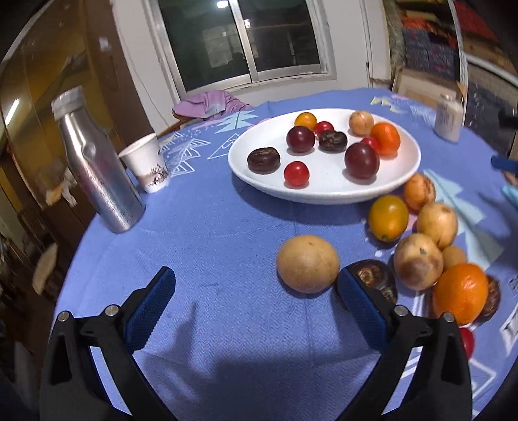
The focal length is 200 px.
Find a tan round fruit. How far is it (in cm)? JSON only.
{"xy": [307, 264], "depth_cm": 11.8}
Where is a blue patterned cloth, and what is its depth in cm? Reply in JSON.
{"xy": [210, 226], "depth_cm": 21.1}
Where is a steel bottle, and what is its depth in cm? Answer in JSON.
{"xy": [97, 165], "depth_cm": 18.5}
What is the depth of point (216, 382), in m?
0.097
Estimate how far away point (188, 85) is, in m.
1.212
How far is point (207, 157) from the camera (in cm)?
34.7
